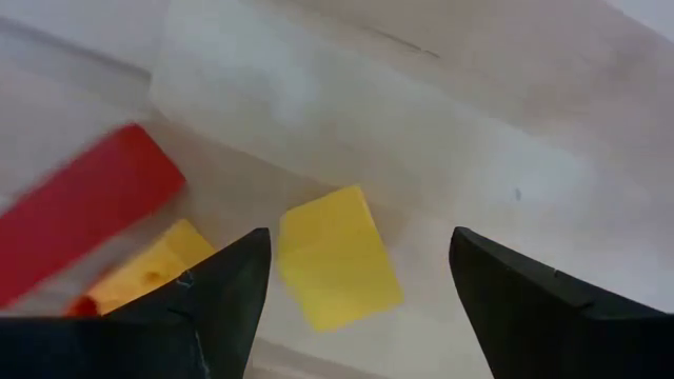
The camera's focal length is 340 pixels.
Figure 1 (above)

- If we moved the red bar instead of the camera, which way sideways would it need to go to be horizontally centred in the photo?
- Right.
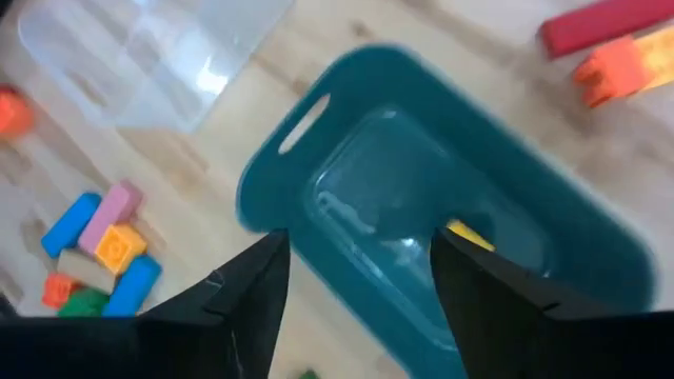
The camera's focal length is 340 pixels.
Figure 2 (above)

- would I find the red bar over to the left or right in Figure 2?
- Right.
